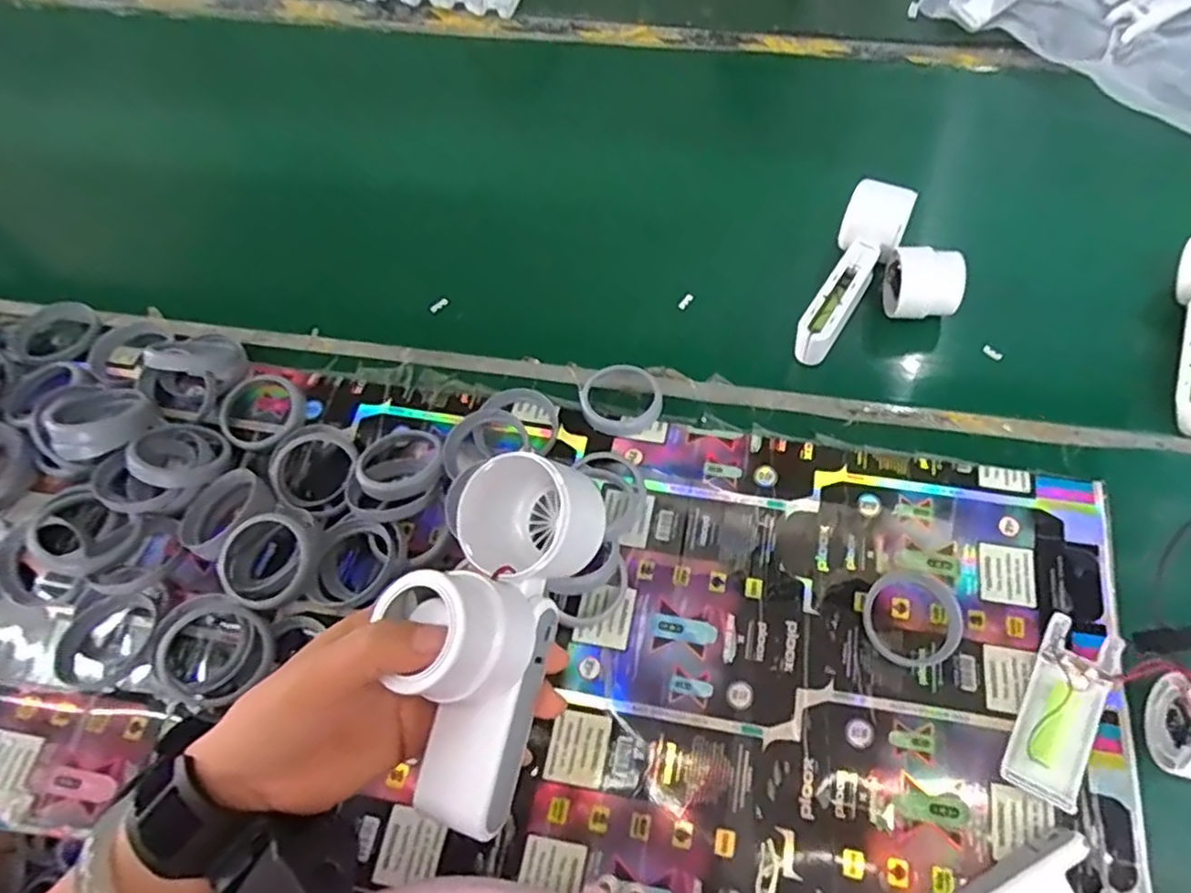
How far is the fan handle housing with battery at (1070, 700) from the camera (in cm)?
39.9
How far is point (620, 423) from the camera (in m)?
0.502
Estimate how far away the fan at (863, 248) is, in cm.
52.9
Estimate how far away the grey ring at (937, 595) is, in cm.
43.5
